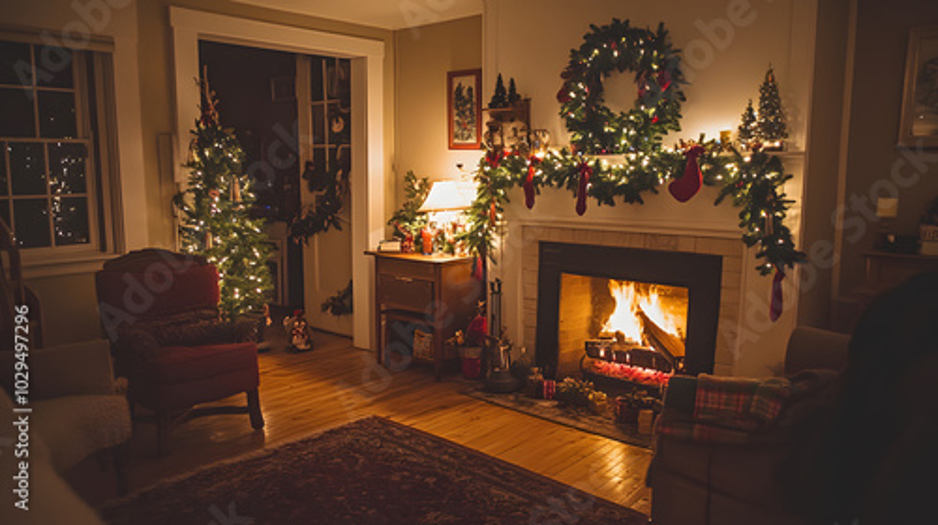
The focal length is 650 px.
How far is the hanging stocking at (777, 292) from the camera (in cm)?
343.6
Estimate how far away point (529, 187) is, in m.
4.37
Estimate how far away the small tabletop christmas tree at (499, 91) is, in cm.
459.0
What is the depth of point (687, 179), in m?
3.62
